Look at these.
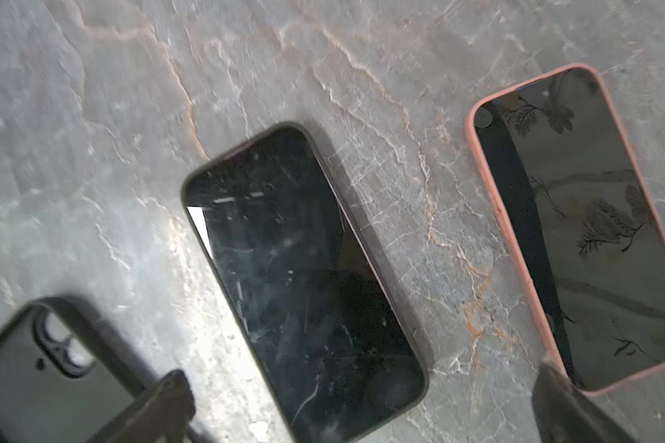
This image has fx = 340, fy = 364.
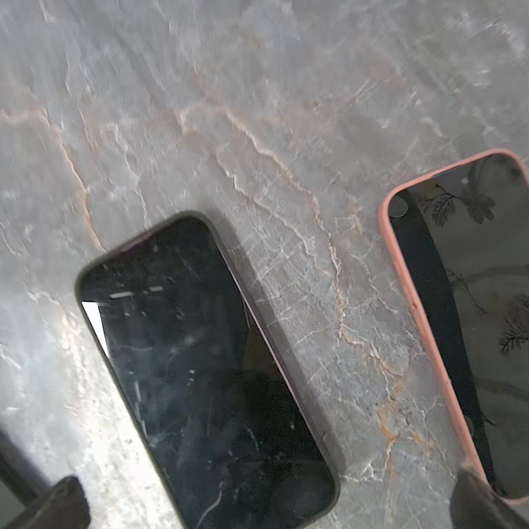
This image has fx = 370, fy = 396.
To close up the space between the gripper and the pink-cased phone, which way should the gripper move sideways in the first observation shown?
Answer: right
